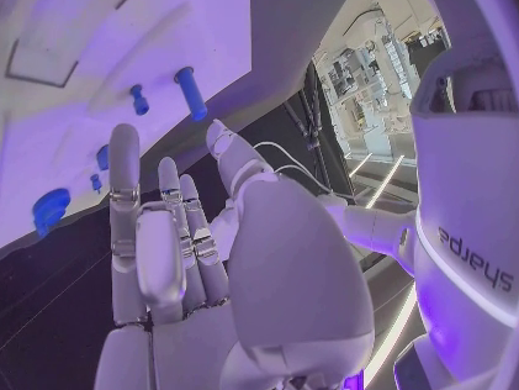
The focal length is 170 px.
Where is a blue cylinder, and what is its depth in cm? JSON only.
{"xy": [185, 77], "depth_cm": 13.4}
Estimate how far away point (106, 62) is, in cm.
7.5
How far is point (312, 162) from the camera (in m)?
0.677
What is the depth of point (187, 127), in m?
0.301
